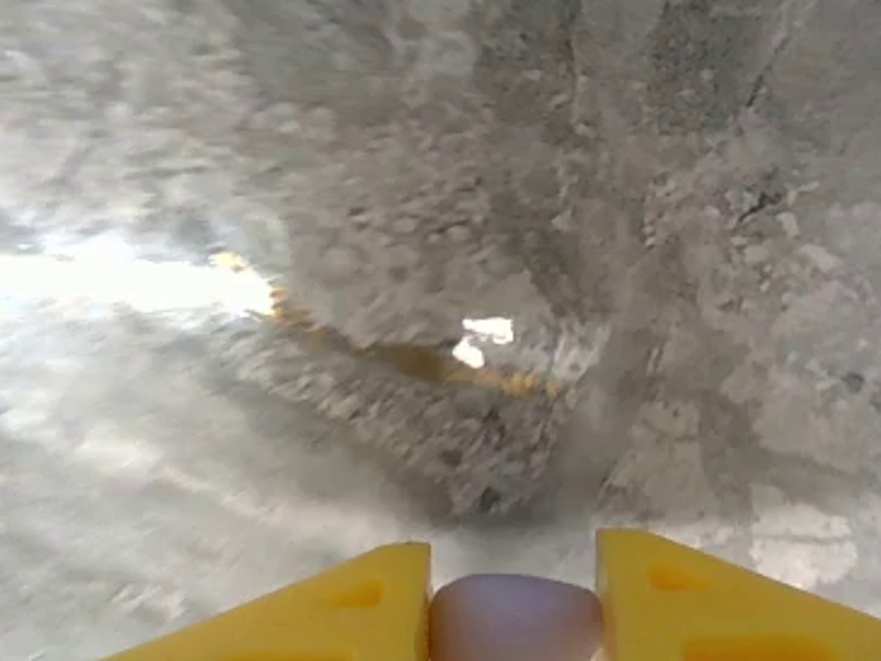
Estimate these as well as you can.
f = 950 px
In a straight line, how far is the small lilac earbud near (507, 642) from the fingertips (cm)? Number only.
0.8
